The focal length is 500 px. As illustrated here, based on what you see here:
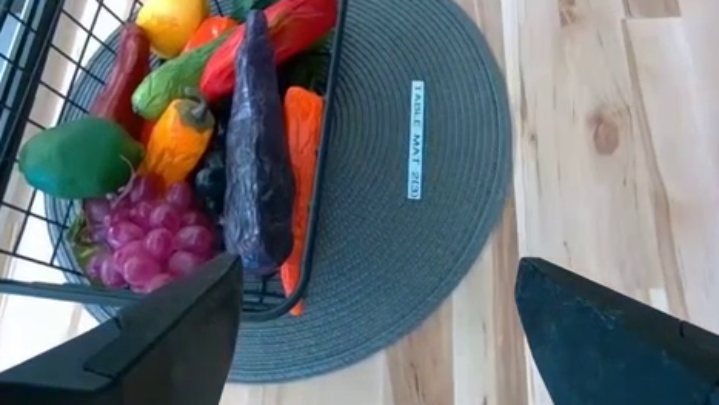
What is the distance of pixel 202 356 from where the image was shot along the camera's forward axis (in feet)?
0.268

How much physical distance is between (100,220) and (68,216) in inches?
3.39

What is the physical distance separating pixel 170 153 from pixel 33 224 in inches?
6.39

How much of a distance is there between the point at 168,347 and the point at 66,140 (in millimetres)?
275

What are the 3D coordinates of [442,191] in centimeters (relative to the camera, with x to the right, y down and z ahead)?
(5.8, -0.8, 35.5)

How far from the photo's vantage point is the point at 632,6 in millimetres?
387

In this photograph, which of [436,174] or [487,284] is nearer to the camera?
[487,284]

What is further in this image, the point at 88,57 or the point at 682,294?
the point at 88,57

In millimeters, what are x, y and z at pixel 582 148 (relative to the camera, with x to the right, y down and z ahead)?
(157, -38, 354)

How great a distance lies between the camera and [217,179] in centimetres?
31.0

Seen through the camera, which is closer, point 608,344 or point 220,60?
point 608,344

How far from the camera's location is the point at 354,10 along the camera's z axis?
0.419 meters

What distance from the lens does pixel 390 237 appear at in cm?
34.8

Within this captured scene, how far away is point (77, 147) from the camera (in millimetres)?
294

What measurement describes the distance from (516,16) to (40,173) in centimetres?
35.8

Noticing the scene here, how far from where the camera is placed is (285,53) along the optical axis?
34.0 cm

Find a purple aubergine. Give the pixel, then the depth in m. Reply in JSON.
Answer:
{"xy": [253, 143], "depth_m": 0.290}

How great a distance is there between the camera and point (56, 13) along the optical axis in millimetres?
418
